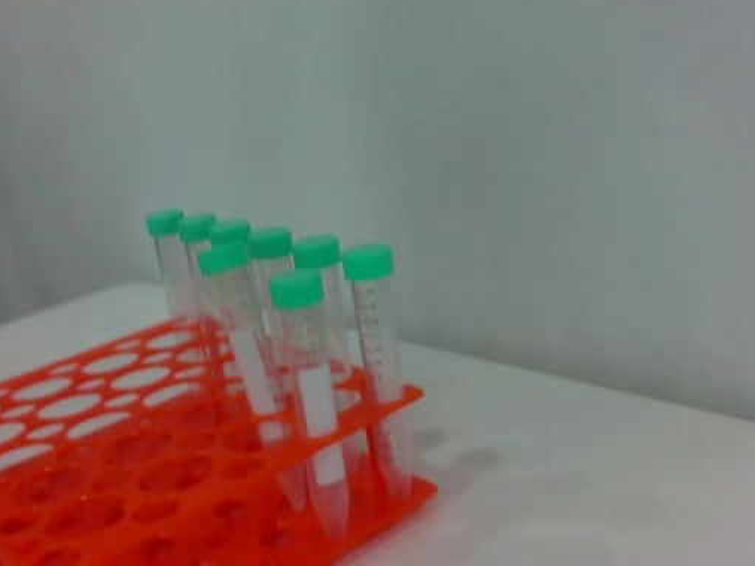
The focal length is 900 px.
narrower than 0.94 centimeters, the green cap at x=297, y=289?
No.
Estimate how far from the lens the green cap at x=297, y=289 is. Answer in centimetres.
34.3 centimeters.
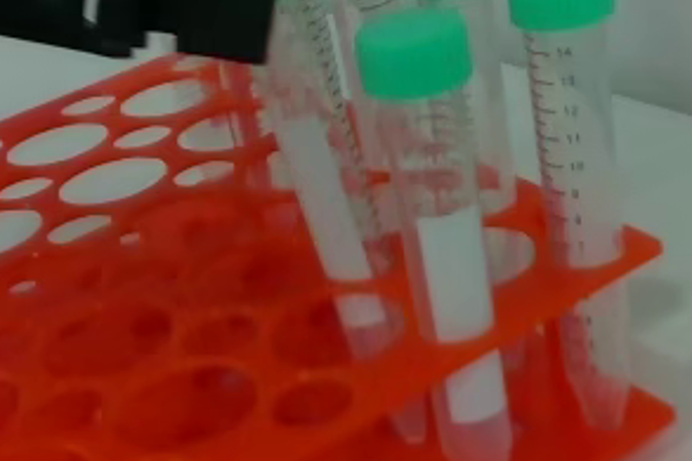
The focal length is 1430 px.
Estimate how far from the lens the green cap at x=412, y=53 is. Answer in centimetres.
25.5 centimeters.
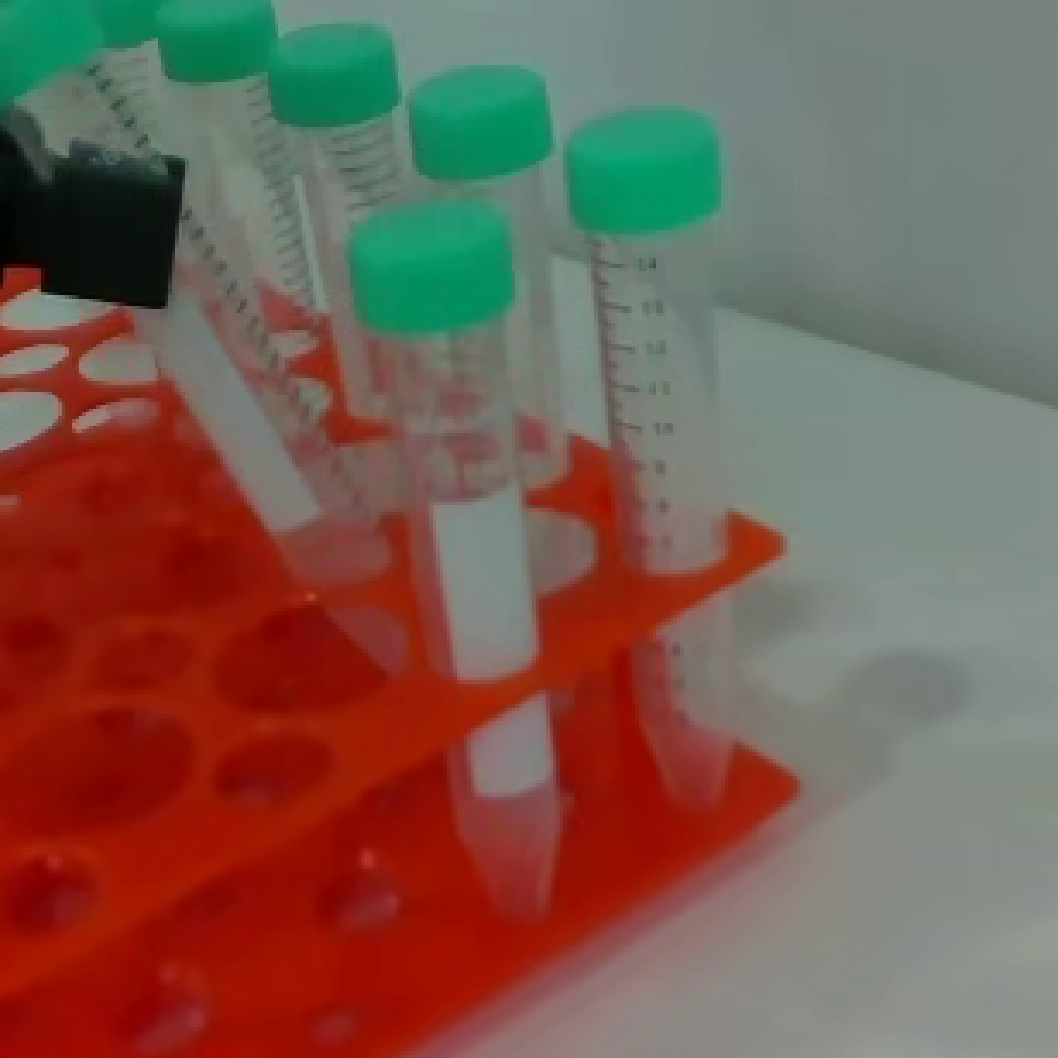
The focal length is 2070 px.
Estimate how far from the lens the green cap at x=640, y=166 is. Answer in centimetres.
27.4 centimeters.
